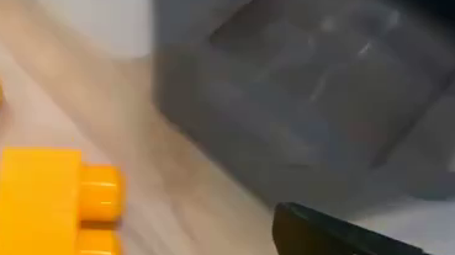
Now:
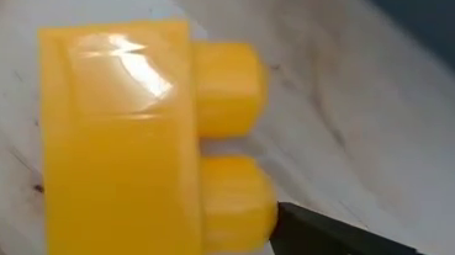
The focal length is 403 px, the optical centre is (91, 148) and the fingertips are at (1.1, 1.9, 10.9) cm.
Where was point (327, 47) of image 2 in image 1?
[185, 179]
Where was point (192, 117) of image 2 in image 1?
[76, 204]
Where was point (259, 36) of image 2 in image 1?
[144, 168]
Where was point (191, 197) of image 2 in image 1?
[69, 247]
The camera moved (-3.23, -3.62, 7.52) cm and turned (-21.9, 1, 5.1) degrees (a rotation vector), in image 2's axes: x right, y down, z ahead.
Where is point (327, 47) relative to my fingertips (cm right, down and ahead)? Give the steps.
In image 1: (185, 179)
Lens distortion: small
Without the rotation = (185, 179) rotated by (21.9, -1, -5.1) degrees = (177, 12)
Shift in x = 177 - 327 = -150 px
Pixels from centre = 177 - 91 = 86 px
Depth = (focal length * move right - pixels from centre * move ahead) / shift = (403 * (-3.23) - 86 * 7.52) / (-150) = (-1301.69 - 646.72) / (-150) = -1948.41 / (-150) = 13.0 cm
Right of the camera = (x - centre x) * depth / focal length = (327 - 91) * 13.0 / 403 = 7.6 cm
Down from the camera = (y - centre y) * depth / focal length = (47 - 148) * 13.0 / 403 = -3.3 cm
Offset = (right, down, depth) - fingertips = (7.6, -3.3, 13.0) - (1.1, 1.9, 10.9) = (6.5, -5.2, 2.1) cm
Would the fingertips close on that exact spot? no
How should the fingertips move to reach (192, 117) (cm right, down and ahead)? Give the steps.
In image 1: (76, 204)
Lens distortion: small
Without the rotation = (76, 204) rotated by (21.9, -1, -5.1) degrees = (67, 49)
Shift in x = 67 - 192 = -125 px
Pixels from centre = 67 - 91 = -24 px
Depth = (focal length * move right - pixels from centre * move ahead) / shift = (403 * (-3.23) - (-24) * 7.52) / (-125) = (-1301.69 - (-180.48)) / (-125) = -1121.21 / (-125) = 9.0 cm
Right of the camera = (x - centre x) * depth / focal length = (192 - 91) * 9.0 / 403 = 2.3 cm
Down from the camera = (y - centre y) * depth / focal length = (117 - 148) * 9.0 / 403 = -0.7 cm
Offset = (right, down, depth) - fingertips = (2.3, -0.7, 9.0) - (1.1, 1.9, 10.9) = (1.2, -2.6, -1.9) cm
Would the fingertips close on that exact spot? no
